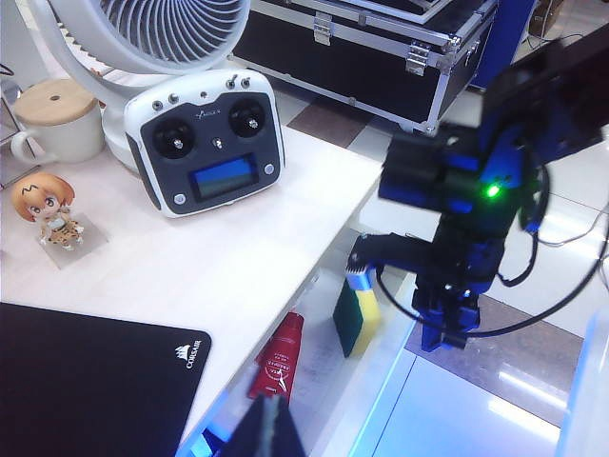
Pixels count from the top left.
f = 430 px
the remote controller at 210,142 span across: 17.5 cm
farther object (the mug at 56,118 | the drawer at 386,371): The mug
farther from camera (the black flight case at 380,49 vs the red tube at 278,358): The black flight case
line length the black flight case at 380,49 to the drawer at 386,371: 149.2 cm
